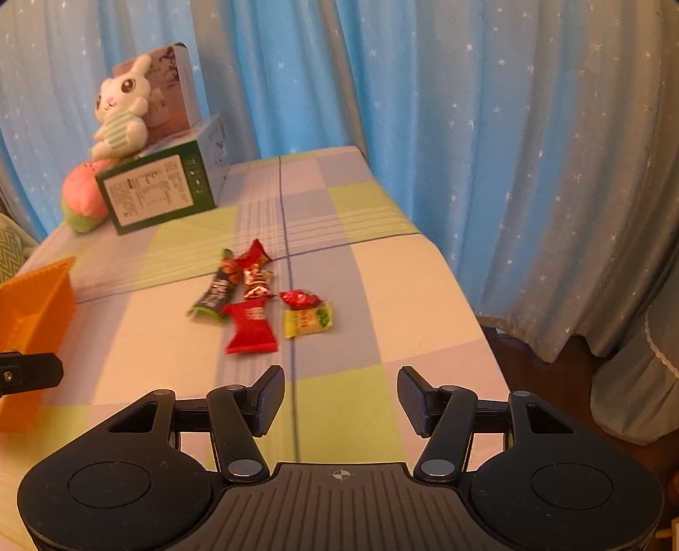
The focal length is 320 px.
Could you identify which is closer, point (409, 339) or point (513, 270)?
point (409, 339)

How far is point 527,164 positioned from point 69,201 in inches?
42.29

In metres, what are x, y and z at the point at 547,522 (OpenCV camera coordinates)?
(0.035, 0.040, 0.034)

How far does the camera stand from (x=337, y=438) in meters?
0.222

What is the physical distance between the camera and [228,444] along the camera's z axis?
62 mm

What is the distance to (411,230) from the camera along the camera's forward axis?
418 millimetres

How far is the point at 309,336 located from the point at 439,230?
2.192ft

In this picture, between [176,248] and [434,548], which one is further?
[176,248]

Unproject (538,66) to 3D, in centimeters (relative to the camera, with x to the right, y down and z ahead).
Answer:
(45.9, -49.7, 54.8)

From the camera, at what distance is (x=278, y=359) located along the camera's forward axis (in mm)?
284

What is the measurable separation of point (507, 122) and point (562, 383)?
932mm

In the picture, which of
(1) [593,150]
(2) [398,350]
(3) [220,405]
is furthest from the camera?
(1) [593,150]

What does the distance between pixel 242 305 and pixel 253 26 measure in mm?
657

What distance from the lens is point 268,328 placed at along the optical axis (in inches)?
11.80

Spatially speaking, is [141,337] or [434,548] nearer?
[434,548]

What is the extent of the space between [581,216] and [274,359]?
91.2 centimetres

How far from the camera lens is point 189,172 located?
477 millimetres

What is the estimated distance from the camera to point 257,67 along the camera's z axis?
64.3cm

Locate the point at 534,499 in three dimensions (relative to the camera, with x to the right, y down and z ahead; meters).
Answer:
(0.035, 0.039, 0.041)

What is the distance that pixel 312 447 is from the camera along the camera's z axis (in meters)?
0.218

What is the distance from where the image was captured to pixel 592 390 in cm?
91.8

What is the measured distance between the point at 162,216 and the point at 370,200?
353 millimetres

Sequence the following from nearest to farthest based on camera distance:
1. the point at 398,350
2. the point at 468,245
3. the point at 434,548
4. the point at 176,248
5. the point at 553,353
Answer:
the point at 434,548
the point at 398,350
the point at 176,248
the point at 468,245
the point at 553,353
